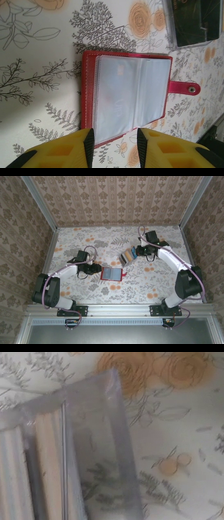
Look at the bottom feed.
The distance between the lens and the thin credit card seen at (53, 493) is 18 centimetres.
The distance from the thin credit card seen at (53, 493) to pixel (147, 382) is 11 centimetres.
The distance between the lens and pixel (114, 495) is 23 centimetres.
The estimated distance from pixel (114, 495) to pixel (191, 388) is 9 centimetres.
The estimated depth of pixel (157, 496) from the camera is 22 centimetres.
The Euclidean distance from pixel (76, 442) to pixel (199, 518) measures 10 centimetres.
